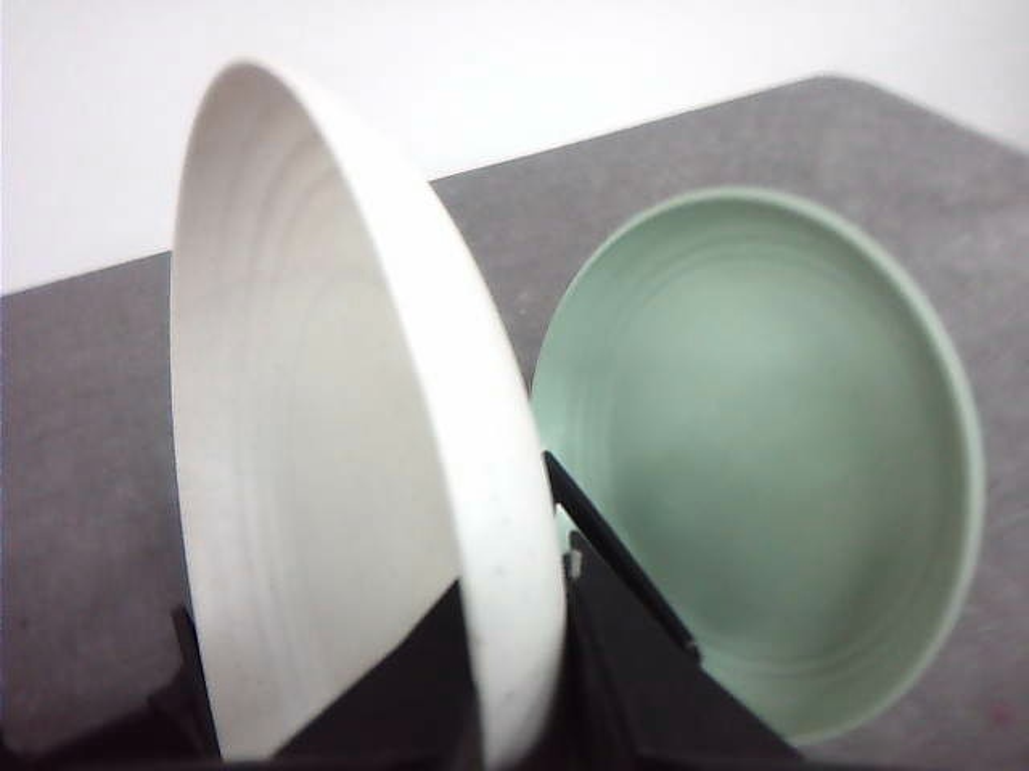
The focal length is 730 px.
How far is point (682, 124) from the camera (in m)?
0.746
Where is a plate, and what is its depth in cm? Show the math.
Position in the image: (751, 394)
Opposite edges: (629, 223), (934, 651)
Size in the image = √((934 - 629)² + (651 - 223)²) = 526 px
Physical size ≈ 19.4 cm
Depth = focal length · physical size / size in the image = 730 · 19.4 / 526 = 26.9 cm
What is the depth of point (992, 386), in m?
0.466
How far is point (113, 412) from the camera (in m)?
0.436
